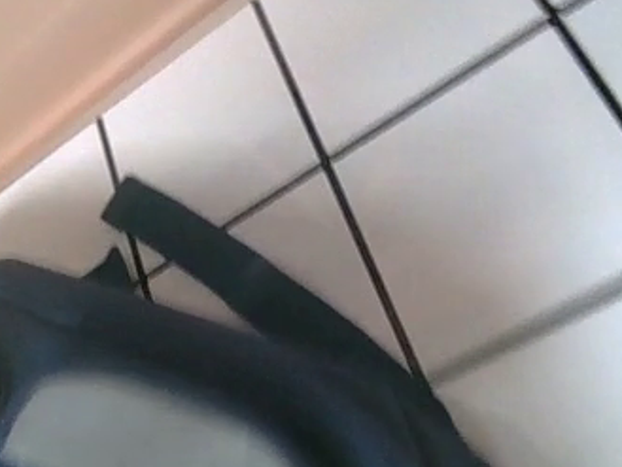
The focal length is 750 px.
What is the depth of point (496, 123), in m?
0.271
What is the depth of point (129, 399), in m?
0.211
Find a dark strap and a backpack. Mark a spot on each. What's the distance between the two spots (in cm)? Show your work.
Dark strap: at (222, 261), depth ≈ 31.8 cm
Backpack: at (129, 432), depth ≈ 20.8 cm
Gap in the image plane ≈ 5.4 cm
Depth gap = 31.8 − 20.8 = 11.0 cm
Total distance = √(gap in the image plane² + depth gap²) = √(5.4² + 11.0²) = 12.3 cm
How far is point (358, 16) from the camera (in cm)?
31.4
